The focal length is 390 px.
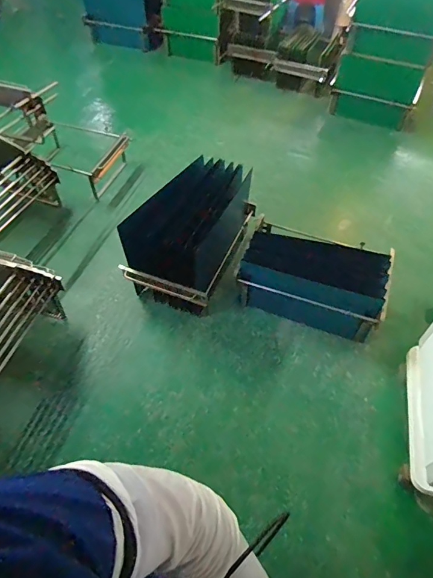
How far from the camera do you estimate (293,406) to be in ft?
5.637

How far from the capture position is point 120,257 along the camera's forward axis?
221.2 centimetres

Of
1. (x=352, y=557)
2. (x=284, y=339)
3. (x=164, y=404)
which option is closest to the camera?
(x=352, y=557)

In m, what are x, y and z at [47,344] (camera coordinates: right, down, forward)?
(-0.756, 0.249, 1.770)

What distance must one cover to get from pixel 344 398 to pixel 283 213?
1193 mm

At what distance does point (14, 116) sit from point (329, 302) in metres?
1.655

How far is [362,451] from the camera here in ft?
5.168

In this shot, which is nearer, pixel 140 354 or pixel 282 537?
pixel 282 537

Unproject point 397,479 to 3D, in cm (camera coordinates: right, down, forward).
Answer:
(69.0, 72.4, 146.8)

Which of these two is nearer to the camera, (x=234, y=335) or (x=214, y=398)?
(x=214, y=398)

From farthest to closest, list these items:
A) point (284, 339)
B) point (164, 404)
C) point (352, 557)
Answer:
point (284, 339) > point (164, 404) > point (352, 557)

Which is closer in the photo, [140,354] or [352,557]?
[352,557]

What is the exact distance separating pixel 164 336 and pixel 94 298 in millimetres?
460

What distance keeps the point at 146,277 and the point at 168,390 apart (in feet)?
1.700

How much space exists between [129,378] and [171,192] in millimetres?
855

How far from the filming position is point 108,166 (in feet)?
7.683

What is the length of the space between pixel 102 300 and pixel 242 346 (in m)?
0.770

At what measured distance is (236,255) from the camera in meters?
1.927

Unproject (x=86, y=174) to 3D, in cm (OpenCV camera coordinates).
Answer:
(-77.2, -68.0, 235.0)

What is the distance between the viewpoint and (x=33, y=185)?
2110 millimetres

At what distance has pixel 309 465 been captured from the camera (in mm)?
1567

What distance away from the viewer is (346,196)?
2.738 metres

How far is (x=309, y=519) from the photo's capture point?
143.9cm
